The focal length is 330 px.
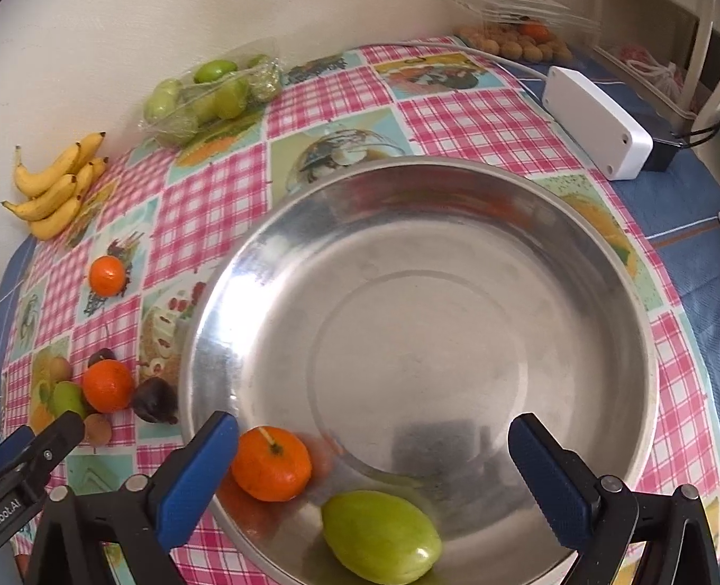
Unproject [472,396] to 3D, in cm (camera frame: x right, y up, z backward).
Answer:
(5.5, -5.1, -14.6)

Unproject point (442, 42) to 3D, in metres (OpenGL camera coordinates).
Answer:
(0.105, 0.339, -0.331)

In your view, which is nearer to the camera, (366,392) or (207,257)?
(366,392)

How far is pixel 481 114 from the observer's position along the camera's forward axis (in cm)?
24.3

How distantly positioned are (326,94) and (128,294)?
0.905ft

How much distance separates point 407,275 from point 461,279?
30mm

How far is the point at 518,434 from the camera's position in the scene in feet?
0.304

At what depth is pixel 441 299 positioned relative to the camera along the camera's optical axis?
173 mm

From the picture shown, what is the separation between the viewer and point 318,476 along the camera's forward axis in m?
0.143

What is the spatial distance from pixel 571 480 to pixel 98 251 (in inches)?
16.97

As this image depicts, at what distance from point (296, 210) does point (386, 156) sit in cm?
9.5

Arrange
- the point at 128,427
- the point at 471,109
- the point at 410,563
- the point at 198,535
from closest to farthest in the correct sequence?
the point at 410,563 → the point at 198,535 → the point at 128,427 → the point at 471,109

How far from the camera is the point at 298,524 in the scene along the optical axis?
12.6 centimetres

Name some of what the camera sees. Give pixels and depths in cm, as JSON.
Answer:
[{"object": "steel bowl", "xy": [603, 290], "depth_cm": 13.1}, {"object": "white adapter", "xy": [597, 121], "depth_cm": 17.8}, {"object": "green mango", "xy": [380, 537], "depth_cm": 9.8}]

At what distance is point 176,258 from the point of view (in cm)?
23.8

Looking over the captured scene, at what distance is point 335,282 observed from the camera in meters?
0.191

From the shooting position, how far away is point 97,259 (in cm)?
21.9

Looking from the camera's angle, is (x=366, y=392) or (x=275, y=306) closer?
(x=366, y=392)
